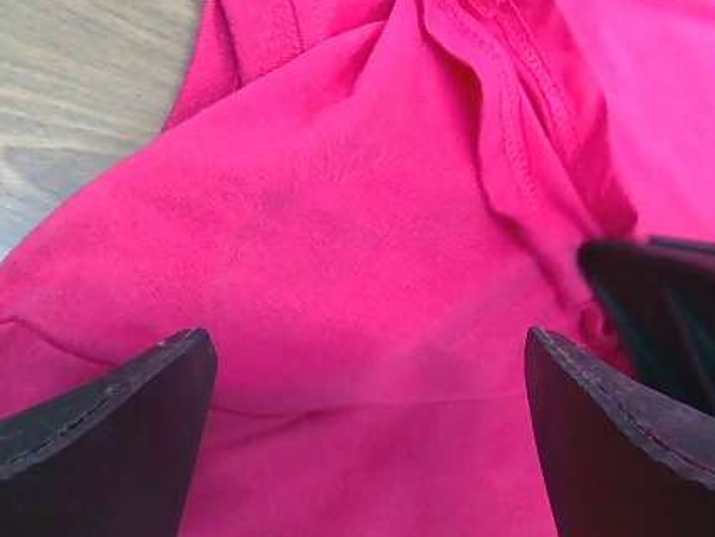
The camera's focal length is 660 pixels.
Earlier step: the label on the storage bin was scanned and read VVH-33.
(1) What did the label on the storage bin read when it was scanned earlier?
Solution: The storage bin's label read VVH-33.
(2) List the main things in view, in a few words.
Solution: Pink fabric, wooden surface, dark gripper fingers, dark blurry object
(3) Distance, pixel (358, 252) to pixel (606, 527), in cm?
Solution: Roughly 11.3 cm.
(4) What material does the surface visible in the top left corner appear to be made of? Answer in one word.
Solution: Wood
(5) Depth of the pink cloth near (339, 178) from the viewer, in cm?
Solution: Roughly 18.9 cm.
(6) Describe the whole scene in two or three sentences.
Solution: Bright pink fabric with folds and stitched seams fills most of the view, lying on a greyish wooden surface that shows at the top left. Two dark gripper fingers reach in from the lower left and lower right corners, and another dark, blurry object is at the right edge.
